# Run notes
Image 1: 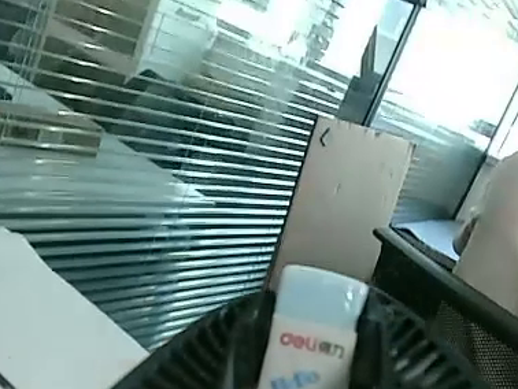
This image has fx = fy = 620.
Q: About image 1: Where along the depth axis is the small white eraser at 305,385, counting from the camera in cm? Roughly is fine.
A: 12 cm
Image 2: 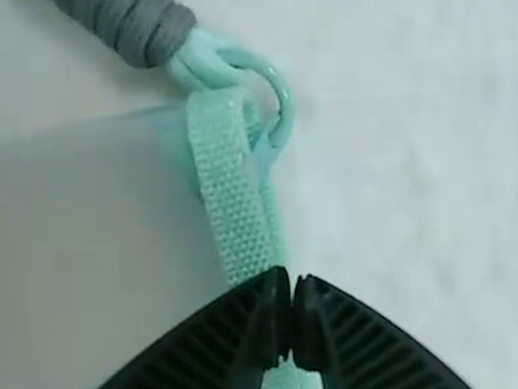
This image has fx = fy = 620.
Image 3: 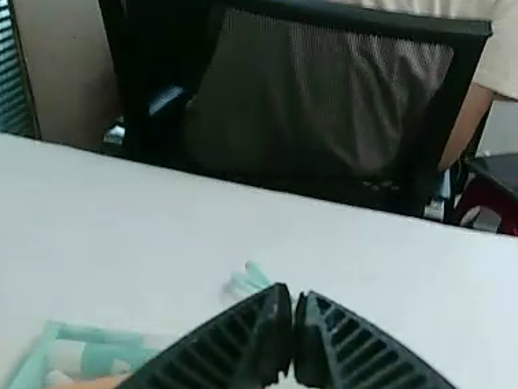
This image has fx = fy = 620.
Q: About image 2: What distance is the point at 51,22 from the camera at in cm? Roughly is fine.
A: 15 cm
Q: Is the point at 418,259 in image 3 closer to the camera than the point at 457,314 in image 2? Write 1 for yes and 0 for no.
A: 0
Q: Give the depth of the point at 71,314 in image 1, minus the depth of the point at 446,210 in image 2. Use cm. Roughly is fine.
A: 48 cm
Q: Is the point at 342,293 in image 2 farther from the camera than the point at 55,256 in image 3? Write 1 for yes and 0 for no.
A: 0
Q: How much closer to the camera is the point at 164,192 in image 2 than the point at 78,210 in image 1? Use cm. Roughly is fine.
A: 74 cm
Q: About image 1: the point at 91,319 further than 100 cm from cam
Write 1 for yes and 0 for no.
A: 0
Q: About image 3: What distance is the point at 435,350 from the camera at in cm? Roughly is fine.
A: 43 cm
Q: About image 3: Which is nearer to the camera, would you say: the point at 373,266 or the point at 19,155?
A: the point at 373,266
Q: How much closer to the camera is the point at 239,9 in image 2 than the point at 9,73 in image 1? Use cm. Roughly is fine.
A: 61 cm
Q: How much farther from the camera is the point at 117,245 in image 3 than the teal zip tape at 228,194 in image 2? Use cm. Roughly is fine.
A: 36 cm
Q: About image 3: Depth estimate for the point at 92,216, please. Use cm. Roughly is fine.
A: 52 cm
